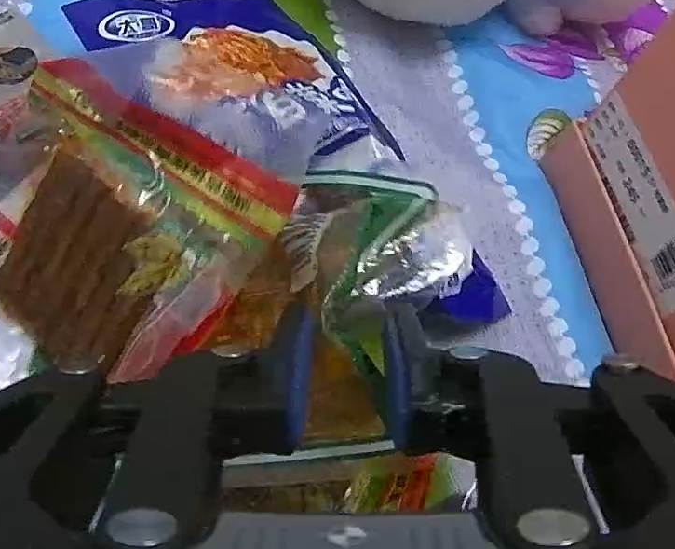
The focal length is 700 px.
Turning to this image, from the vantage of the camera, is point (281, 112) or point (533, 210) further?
point (533, 210)

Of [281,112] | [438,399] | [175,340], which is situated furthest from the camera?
[281,112]

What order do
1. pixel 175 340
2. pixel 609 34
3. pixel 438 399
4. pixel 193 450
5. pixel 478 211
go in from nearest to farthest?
pixel 193 450 → pixel 438 399 → pixel 175 340 → pixel 478 211 → pixel 609 34

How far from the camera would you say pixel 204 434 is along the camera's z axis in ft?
0.268

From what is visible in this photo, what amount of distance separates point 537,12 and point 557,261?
5.86 inches

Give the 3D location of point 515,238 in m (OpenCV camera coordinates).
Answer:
(0.074, -0.014, 0.285)

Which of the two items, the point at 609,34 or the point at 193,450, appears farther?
the point at 609,34

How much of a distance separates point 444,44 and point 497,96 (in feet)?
0.127

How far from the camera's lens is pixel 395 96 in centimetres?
30.6

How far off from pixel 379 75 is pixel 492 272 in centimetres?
10.5

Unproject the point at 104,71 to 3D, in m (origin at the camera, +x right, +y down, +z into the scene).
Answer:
(-0.073, -0.062, 0.203)

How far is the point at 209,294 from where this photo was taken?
0.181 m

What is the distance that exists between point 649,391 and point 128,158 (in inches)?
6.02

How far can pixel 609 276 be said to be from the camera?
27.7cm

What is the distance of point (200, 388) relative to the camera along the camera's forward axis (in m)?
0.094

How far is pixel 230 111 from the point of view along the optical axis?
234 millimetres

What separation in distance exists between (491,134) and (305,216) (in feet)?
0.506

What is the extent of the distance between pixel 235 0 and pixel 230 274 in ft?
0.546

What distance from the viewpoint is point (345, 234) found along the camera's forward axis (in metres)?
0.188

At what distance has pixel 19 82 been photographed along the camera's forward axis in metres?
0.203

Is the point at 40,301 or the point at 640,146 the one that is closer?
the point at 40,301

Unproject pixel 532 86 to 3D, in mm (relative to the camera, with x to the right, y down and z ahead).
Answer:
(98, -93, 333)

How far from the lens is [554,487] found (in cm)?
7.1
